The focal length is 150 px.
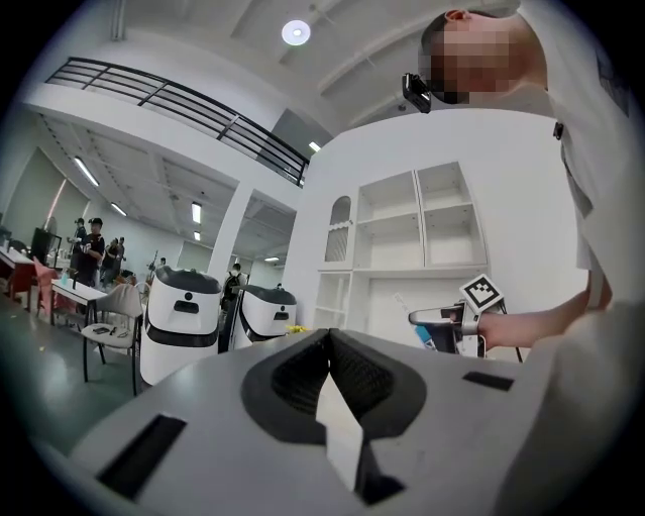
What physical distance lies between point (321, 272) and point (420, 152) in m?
1.35

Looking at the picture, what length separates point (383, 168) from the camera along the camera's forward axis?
1.32m

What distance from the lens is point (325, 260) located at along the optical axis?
1.08 m

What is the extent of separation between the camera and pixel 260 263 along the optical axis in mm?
5866

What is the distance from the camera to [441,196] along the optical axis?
0.85 meters

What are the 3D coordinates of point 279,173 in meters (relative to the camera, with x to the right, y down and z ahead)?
(-0.755, -1.468, 2.388)

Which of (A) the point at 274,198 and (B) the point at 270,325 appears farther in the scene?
(A) the point at 274,198

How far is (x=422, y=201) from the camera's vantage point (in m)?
0.72

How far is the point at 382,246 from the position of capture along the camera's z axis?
1082mm

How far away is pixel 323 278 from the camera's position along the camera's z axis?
1.09 m

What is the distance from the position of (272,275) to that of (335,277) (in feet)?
17.66

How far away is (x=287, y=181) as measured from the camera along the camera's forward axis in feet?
7.31

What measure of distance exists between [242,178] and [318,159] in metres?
1.34

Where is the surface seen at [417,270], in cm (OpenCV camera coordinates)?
(46.3, 6.1, 67.3)

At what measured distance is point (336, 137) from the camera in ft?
7.15

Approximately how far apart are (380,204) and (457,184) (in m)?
0.60

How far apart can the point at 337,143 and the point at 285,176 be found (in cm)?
105.0

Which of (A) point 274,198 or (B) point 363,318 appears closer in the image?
(B) point 363,318

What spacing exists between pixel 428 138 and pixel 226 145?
7.865 feet

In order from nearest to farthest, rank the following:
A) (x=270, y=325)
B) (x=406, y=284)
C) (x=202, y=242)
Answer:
1. (x=406, y=284)
2. (x=270, y=325)
3. (x=202, y=242)

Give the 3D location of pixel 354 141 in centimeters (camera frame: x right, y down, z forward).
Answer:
(44.1, -160.5, 177.6)

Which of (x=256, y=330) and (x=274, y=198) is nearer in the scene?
(x=256, y=330)

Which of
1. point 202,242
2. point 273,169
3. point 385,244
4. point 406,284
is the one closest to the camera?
point 406,284
